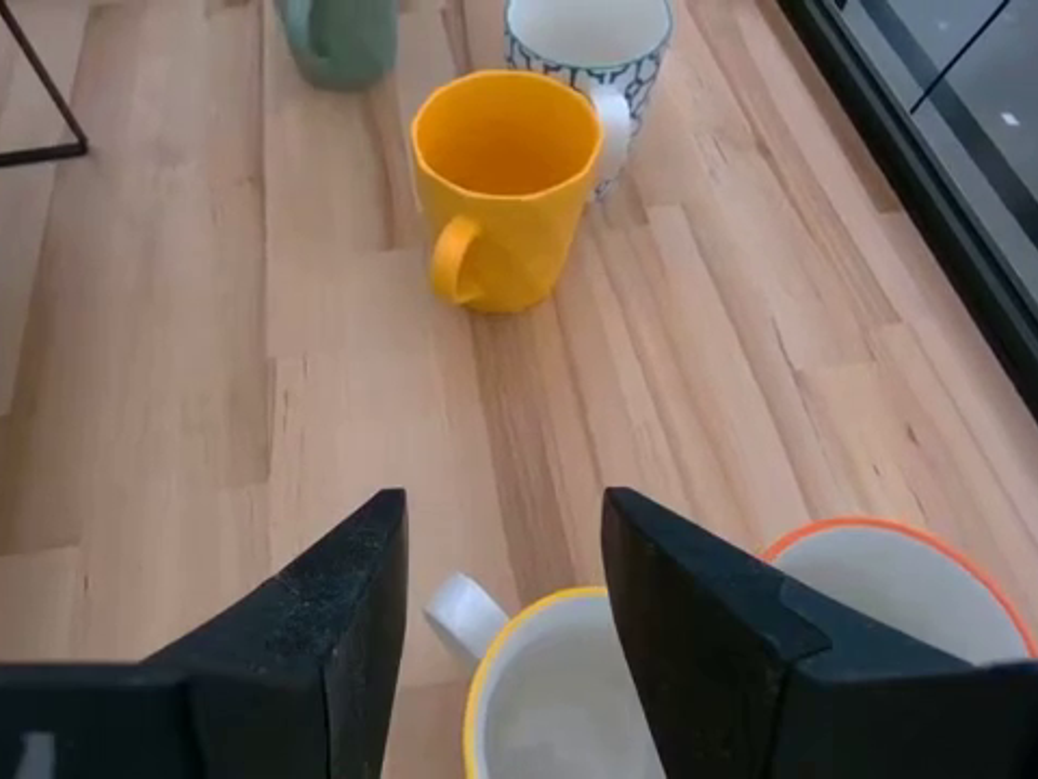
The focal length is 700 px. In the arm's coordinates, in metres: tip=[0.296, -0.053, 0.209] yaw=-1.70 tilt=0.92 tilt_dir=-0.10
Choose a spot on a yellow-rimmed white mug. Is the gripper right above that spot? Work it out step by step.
Yellow-rimmed white mug: at (554, 723)
Spot straight below the gripper: (502, 660)
Error right in the image ≈ 0.020 m
Error up in the image ≈ -0.009 m
Image right, in the arm's axes = (cos(yaw), sin(yaw)) = (cos(-1.70), sin(-1.70)) = (-0.129, -0.992)
Image up, in the arm's axes = (-sin(yaw), cos(yaw)) = (0.992, -0.129)
Move = error right × image right + error up × image up = 0.020 × (-0.129, -0.992) + (-0.009) × (0.992, -0.129) = (-0.012, -0.019) m
New position = tip + move = (0.296, -0.053) + (-0.012, -0.019) = (0.284, -0.072) m
Length of the move = √((-0.012)² + (-0.019)²) = 0.022 m
Lined up (within 0.02 m)? 0.022 ≥ 0.02, so no
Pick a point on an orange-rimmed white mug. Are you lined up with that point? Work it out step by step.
Orange-rimmed white mug: at (876, 563)
Spot straight below the gripper: (502, 660)
Error right in the image ≈ 0.123 m
Error up in the image ≈ 0.032 m
Image right, in the arm's axes = (cos(yaw), sin(yaw)) = (cos(-1.70), sin(-1.70)) = (-0.129, -0.992)
Image up, in the arm's axes = (-sin(yaw), cos(yaw)) = (0.992, -0.129)
Move = error right × image right + error up × image up = 0.123 × (-0.129, -0.992) + 0.032 × (0.992, -0.129) = (0.016, -0.126) m
New position = tip + move = (0.296, -0.053) + (0.016, -0.126) = (0.312, -0.179) m
Length of the move = √(0.016² + (-0.126)²) = 0.127 m
Lined up (within 0.02 m)? 0.127 ≥ 0.02, so no
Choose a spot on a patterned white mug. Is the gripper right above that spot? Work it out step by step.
Patterned white mug: at (589, 42)
Spot straight below the gripper: (502, 660)
Error right in the image ≈ 0.052 m
Error up in the image ≈ 0.297 m
Image right, in the arm's axes = (cos(yaw), sin(yaw)) = (cos(-1.70), sin(-1.70)) = (-0.129, -0.992)
Image up, in the arm's axes = (-sin(yaw), cos(yaw)) = (0.992, -0.129)
Move = error right × image right + error up × image up = 0.052 × (-0.129, -0.992) + 0.297 × (0.992, -0.129) = (0.288, -0.090) m
New position = tip + move = (0.296, -0.053) + (0.288, -0.090) = (0.584, -0.143) m
Length of the move = √(0.288² + (-0.090)²) = 0.302 m
Lined up (within 0.02 m)? 0.302 ≥ 0.02, so no
